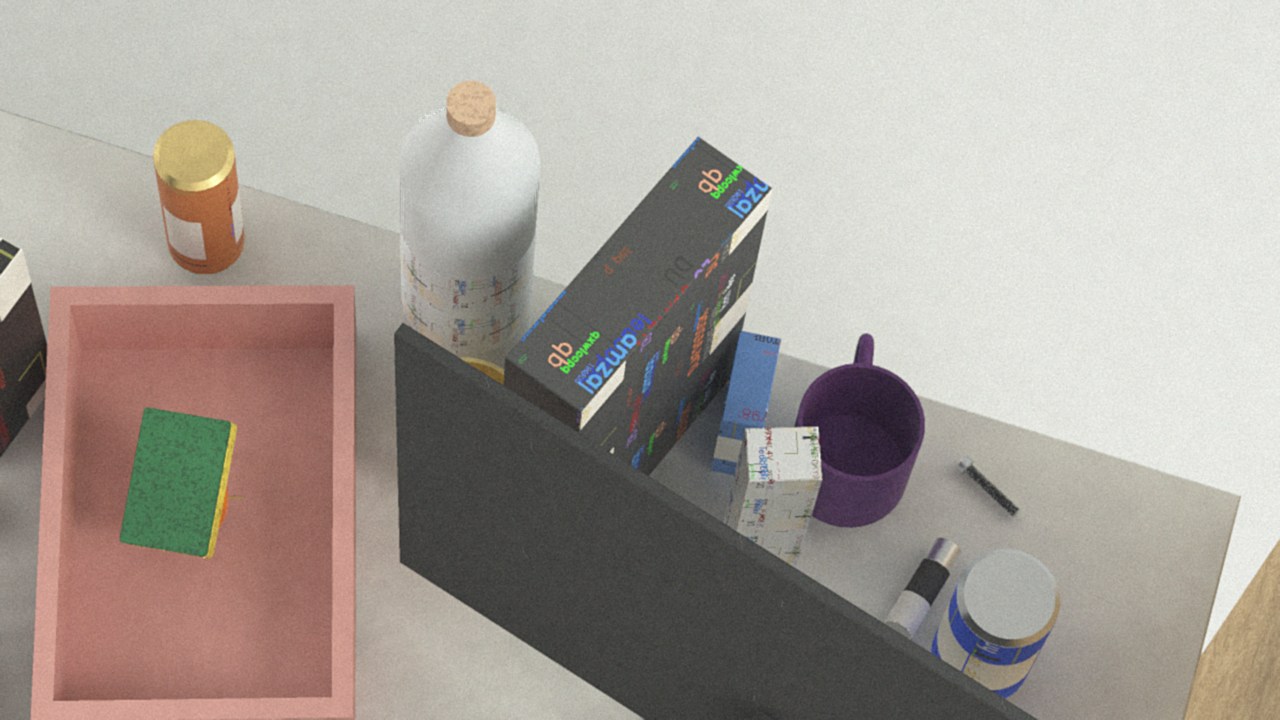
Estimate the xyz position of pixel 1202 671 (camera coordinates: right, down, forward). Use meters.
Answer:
(0.430, 0.238, 2.448)

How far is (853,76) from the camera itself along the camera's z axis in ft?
10.015

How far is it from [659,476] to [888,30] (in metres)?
1.013

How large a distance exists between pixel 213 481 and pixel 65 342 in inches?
5.78

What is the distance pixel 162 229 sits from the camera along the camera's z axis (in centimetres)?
222.4

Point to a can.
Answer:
(998, 619)

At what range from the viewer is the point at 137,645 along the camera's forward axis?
2.096m

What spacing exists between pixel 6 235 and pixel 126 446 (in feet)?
0.598

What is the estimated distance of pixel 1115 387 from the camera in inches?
115.56

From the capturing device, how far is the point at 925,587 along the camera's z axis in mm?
2126

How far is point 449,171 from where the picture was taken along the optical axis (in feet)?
6.421

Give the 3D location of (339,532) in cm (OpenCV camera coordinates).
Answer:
(-19.3, 11.1, 206.0)

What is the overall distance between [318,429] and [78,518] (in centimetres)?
17.0

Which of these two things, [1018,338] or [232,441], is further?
[1018,338]

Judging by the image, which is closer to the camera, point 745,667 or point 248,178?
point 745,667

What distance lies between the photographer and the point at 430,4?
3057 millimetres

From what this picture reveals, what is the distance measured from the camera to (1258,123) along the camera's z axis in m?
3.058

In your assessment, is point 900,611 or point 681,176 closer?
point 681,176
